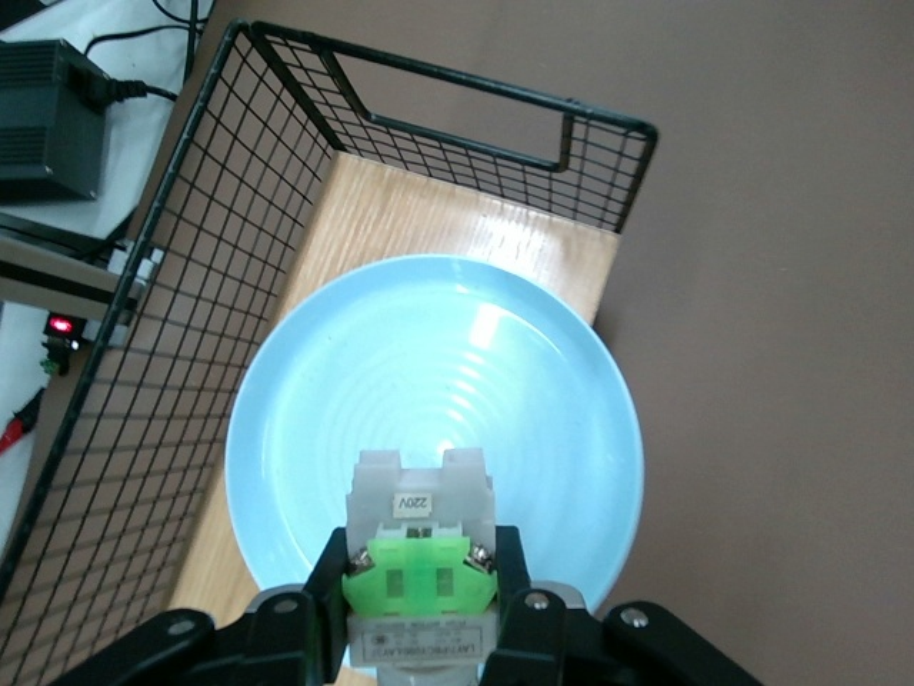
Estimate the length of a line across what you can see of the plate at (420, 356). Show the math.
Physical size ~ 18.3 cm
Edge pixels: (231, 415), (639, 438)
Size in pixels = sqrt((639 - 231)**2 + (438 - 415)**2) = 409 px
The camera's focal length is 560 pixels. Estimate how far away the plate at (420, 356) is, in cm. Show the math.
Distance = focal length * physical size / size in pixels = 560 * 18.3 / 409 = 25.1 cm
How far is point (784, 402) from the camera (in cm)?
39.7
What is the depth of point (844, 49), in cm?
42.5
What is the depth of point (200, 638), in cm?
10.7
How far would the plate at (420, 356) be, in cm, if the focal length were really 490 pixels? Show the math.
Distance = focal length * physical size / size in pixels = 490 * 18.3 / 409 = 21.9 cm
